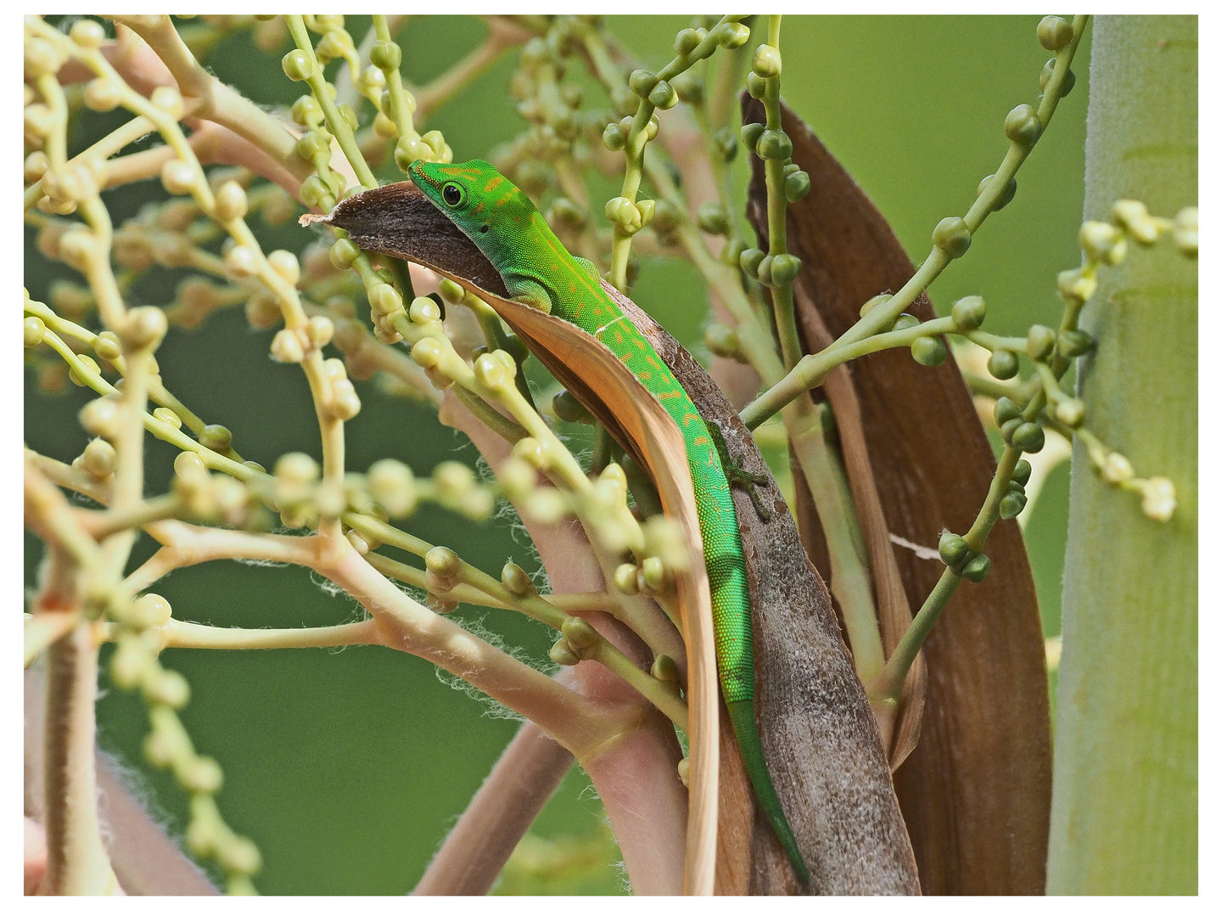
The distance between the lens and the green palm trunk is 179 mm.
